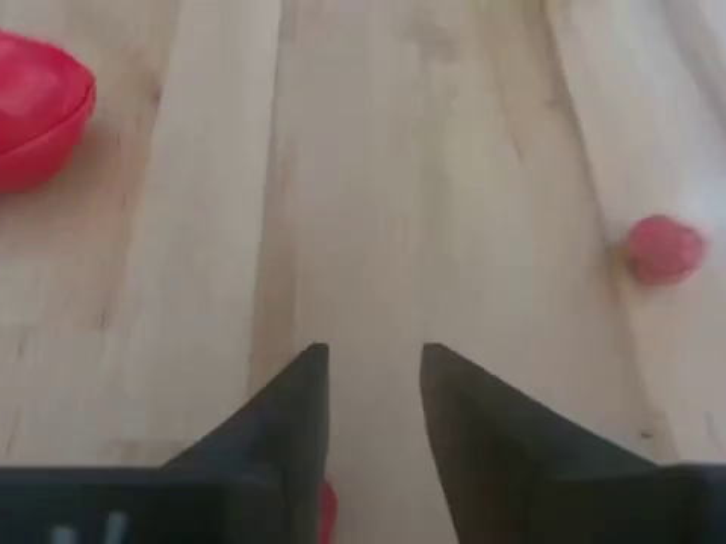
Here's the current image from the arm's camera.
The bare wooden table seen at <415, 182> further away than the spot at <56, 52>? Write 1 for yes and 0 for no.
1

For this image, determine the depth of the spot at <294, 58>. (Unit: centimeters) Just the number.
22.1

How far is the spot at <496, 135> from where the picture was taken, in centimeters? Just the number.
21.9

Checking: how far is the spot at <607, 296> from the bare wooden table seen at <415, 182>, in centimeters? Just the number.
8.6

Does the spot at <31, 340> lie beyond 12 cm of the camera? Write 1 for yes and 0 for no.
1

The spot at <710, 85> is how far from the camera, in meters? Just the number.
0.255

